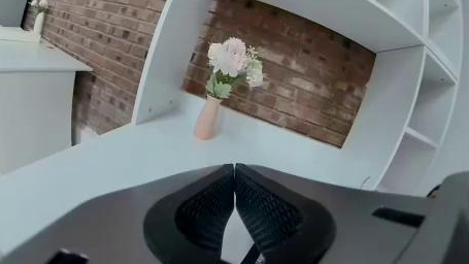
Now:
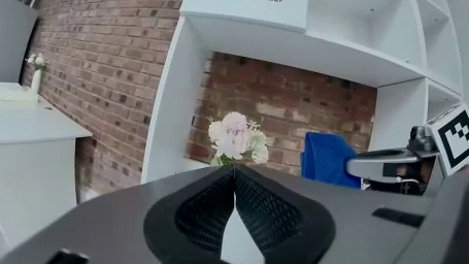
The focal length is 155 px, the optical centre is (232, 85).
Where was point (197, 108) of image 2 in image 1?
[198, 46]
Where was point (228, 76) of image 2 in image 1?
[232, 18]
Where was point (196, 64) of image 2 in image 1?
[201, 1]
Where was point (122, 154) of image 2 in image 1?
[120, 88]
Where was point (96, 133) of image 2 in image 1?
[96, 69]
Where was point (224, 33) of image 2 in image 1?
out of view
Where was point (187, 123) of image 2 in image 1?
[186, 59]
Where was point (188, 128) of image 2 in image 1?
[186, 64]
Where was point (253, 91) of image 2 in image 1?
[254, 34]
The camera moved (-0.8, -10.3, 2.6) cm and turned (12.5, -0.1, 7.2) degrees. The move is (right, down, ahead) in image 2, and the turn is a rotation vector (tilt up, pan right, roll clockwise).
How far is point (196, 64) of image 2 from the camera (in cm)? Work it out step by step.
In image 1: (201, 1)
Lens distortion: too large to triangulate
Estimated depth ≈ 49.4 cm
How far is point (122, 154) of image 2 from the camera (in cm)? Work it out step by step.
In image 1: (120, 88)
Lens distortion: too large to triangulate
Estimated depth ≈ 64.8 cm
